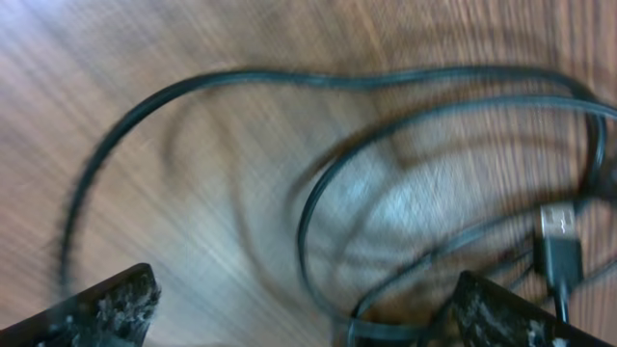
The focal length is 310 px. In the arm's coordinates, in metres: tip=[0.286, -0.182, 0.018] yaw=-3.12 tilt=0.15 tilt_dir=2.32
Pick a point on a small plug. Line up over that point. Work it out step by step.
Small plug: pixel (557, 250)
Spot straight below the gripper: (298, 215)
Gap right in the image ≈ 0.096 m
Gap up in the image ≈ -0.005 m
Image right, in the arm's axes = (cos(yaw), sin(yaw)) = (cos(-3.12), sin(-3.12)) = (-1.000, -0.022)
Image up, in the arm's axes = (-sin(yaw), cos(yaw)) = (0.022, -1.000)
Move = gap right × image right + gap up × image up = 0.096 × (-1.000, -0.022) + (-0.005) × (0.022, -1.000) = (-0.096, 0.003) m
New position = tip + move = (0.286, -0.182) + (-0.096, 0.003) = (0.190, -0.179) m
Length of the move = √((-0.096)² + 0.003²) = 0.096 m
Already lined up (within 0.02 m)? 0.096 ≥ 0.02, so no
